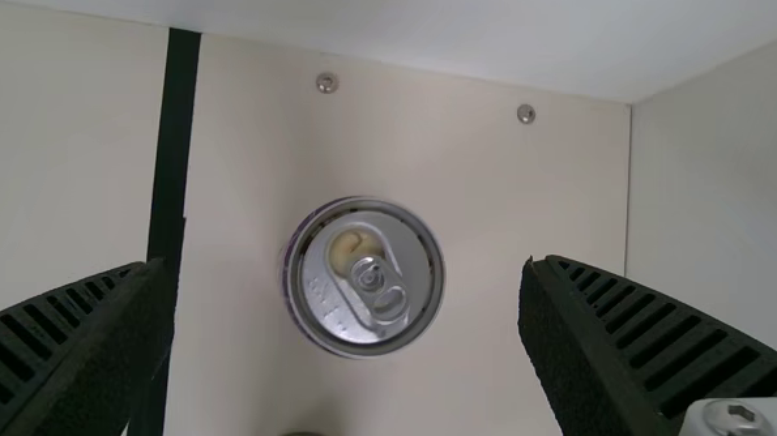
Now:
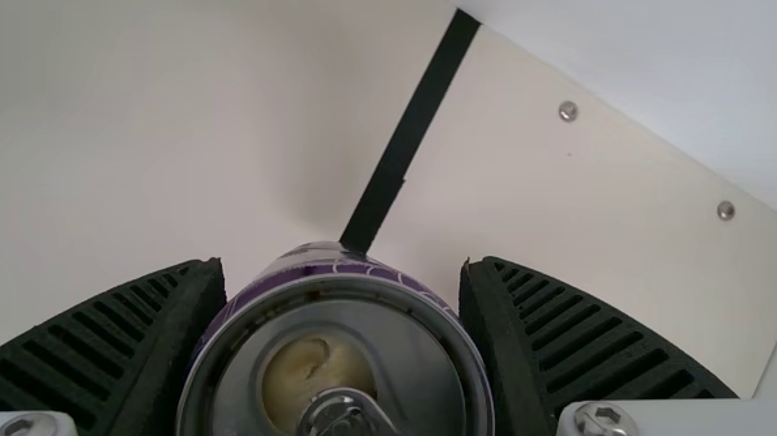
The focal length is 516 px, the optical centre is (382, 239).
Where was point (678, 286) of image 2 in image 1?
[508, 204]
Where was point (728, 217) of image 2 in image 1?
[530, 119]
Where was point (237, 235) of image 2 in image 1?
hidden
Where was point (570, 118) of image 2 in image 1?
[330, 89]
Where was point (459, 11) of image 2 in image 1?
[172, 29]
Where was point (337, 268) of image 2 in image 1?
moved
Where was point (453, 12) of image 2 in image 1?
[167, 33]
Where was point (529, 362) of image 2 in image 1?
on the gripper
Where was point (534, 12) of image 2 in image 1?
[228, 4]
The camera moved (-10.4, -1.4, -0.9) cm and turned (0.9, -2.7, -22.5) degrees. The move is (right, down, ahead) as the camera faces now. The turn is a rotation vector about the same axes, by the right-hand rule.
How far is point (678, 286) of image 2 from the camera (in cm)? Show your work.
Match in image 1: (508, 204)
Lens distortion: small
Without the rotation = (508, 204) rotated by (-0.9, 2.7, 22.5) degrees = (536, 268)
Parallax in x = 536 - 678 = -142 px
Pixels from centre = 536 - 382 = 154 px
Depth = (focal length · move right - pixels from centre · move ahead) / parallax = (516 · (-10.4) - 154 · (-0.9)) / (-142) = (-5366.4 - (-138.6)) / (-142) = -5227.8 / (-142) = 36.8 cm
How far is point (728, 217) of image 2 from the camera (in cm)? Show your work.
Match in image 1: (530, 119)
Lens distortion: small
Without the rotation = (530, 119) rotated by (-0.9, 2.7, 22.5) degrees = (590, 197)
Parallax in x = 590 - 728 = -138 px
Pixels from centre = 590 - 382 = 208 px
Depth = (focal length · move right - pixels from centre · move ahead) / parallax = (516 · (-10.4) - 208 · (-0.9)) / (-138) = (-5366.4 - (-187.2)) / (-138) = -5179.2 / (-138) = 37.5 cm
